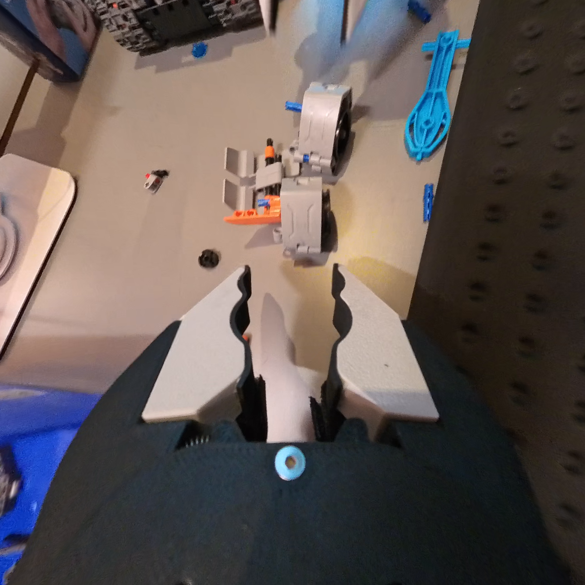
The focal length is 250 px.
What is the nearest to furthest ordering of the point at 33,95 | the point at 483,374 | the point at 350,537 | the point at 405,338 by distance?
the point at 350,537, the point at 405,338, the point at 483,374, the point at 33,95

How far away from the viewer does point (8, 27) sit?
0.242 m

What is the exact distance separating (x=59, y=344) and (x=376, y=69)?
1.186 ft

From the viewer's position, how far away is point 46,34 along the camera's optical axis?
0.257m

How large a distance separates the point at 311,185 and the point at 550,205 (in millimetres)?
122

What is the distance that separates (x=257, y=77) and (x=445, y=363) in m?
0.267

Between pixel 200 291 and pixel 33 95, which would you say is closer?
pixel 200 291

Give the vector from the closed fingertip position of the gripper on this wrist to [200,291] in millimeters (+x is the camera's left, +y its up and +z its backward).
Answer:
(74, -15, -46)

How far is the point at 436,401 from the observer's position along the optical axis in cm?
6.5

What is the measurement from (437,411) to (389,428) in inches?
0.52

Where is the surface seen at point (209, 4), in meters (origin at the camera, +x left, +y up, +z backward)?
(0.072, 0.249, -0.212)

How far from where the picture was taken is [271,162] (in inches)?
7.36

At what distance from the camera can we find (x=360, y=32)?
0.195 m

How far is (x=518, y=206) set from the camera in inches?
5.03

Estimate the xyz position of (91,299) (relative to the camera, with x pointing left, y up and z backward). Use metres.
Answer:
(0.188, -0.007, -0.230)

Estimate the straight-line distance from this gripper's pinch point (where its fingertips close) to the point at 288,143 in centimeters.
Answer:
11.4

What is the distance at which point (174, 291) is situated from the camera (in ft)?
0.674

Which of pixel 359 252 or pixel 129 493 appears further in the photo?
pixel 359 252

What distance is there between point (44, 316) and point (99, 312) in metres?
0.073

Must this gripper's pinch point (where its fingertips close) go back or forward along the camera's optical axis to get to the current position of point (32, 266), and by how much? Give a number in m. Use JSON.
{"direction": "forward", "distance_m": 0.104}

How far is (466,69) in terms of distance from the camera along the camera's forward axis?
15.9 centimetres

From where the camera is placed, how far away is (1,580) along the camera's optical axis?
20.1 centimetres

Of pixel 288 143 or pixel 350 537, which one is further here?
pixel 288 143

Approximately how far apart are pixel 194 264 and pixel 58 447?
194 millimetres

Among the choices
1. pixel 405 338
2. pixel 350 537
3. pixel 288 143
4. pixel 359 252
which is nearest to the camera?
pixel 350 537

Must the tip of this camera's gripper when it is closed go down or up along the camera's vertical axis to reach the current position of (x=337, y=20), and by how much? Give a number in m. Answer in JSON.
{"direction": "up", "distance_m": 0.209}

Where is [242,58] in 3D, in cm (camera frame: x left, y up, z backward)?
(4.6, 21.6, -22.6)
